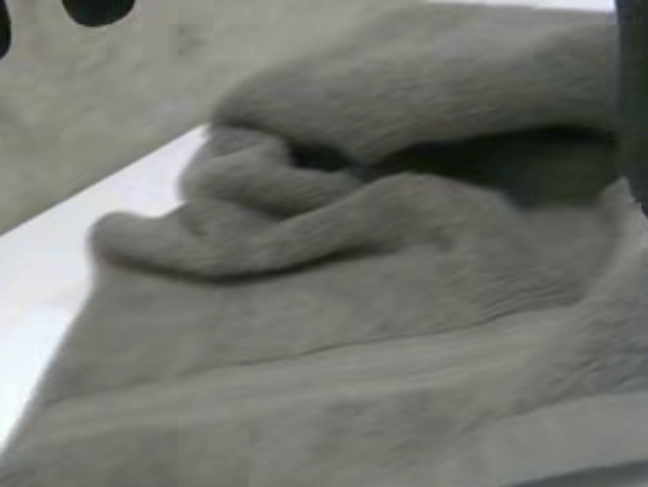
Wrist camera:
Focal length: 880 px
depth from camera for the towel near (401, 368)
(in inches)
12.5 in.
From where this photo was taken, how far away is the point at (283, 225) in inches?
15.7 in.
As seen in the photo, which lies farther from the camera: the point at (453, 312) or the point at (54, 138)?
The point at (54, 138).
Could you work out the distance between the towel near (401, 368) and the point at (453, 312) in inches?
1.4 in.
